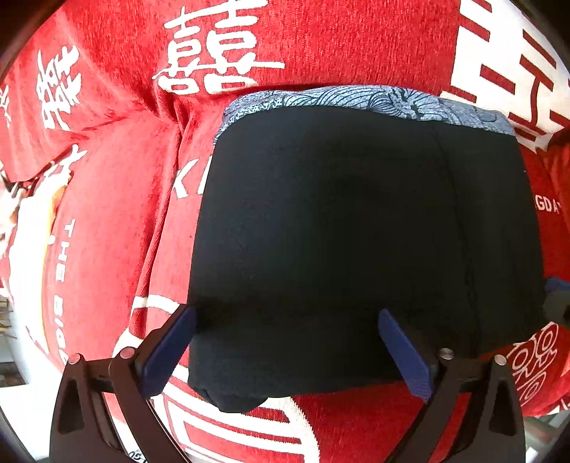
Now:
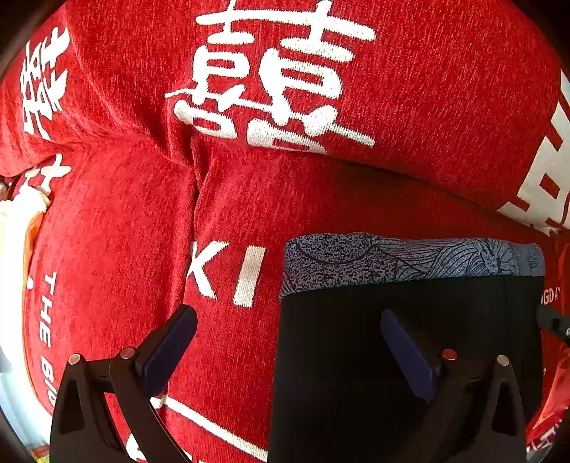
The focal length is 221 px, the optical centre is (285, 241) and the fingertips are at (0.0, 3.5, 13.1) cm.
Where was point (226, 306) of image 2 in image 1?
[192, 196]
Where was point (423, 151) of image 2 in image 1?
[324, 59]
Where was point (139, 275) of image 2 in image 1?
[137, 199]
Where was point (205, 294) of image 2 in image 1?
[181, 196]
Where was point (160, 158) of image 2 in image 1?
[155, 123]
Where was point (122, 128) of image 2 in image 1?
[125, 103]
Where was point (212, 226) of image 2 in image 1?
[189, 154]
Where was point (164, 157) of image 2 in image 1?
[156, 120]
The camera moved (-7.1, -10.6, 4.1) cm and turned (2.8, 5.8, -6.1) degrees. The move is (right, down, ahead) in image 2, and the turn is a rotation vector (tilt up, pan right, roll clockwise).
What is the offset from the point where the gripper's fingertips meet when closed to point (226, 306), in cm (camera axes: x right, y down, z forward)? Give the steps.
In image 1: (192, 196)
Lens distortion: small
Corrected for the turn = (192, 196) rotated by (-2.8, -5.8, 6.1) degrees = (171, 194)
Shift in y = 194 - 306 = -112 px
Pixels from centre = 194 - 241 = -47 px
Depth = (focal length × move down - pixels from centre × move ahead) / shift = (221 × (-10.6) - (-47) × 4.1) / (-112) = (-2342.6 - (-192.7)) / (-112) = -2149.9 / (-112) = 19.2 cm
Right of the camera ≈ -5.4 cm
Down from the camera ≈ 5.9 cm
Offset = (right, down, depth) - fingertips = (-5.4, 5.9, 19.2) - (0.0, 3.5, 13.1) = (-5.4, 2.4, 6.1) cm
Between the fingers? no
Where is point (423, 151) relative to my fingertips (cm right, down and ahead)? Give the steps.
In image 1: (324, 59)
Lens distortion: too large to triangulate
Depth ≈ 15.5 cm
Right of the camera ≈ 12.1 cm
Down from the camera ≈ -8.0 cm
Offset = (right, down, depth) - fingertips = (12.1, -8.0, 15.5) - (0.0, 3.5, 13.1) = (12.1, -11.5, 2.4) cm
Between the fingers? no
